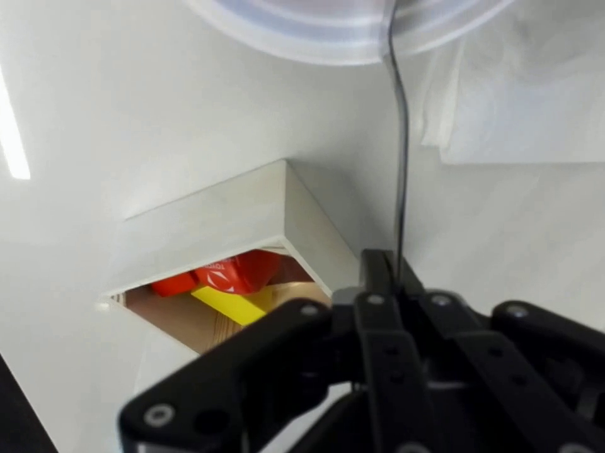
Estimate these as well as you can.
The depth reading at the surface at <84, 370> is 527 mm.
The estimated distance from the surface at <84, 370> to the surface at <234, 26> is 467 mm.
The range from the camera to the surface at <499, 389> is 86 mm.
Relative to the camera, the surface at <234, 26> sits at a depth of 204 mm.
